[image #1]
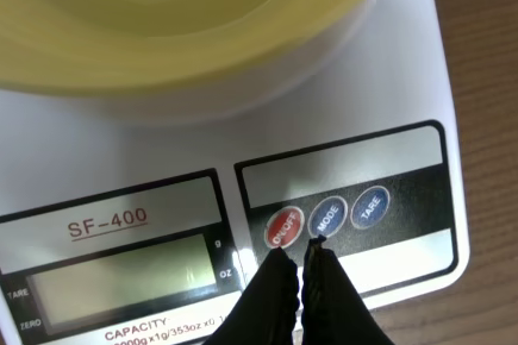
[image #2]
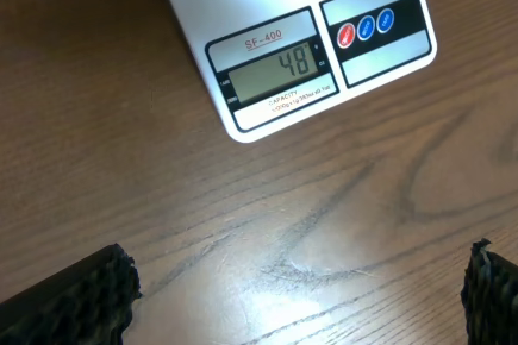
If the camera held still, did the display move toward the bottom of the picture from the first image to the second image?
no
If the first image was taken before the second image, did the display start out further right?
no
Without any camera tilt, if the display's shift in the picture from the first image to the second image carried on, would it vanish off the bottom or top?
top
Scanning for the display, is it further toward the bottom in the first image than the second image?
yes
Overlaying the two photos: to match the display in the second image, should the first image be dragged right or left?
right
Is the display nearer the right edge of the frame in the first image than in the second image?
no
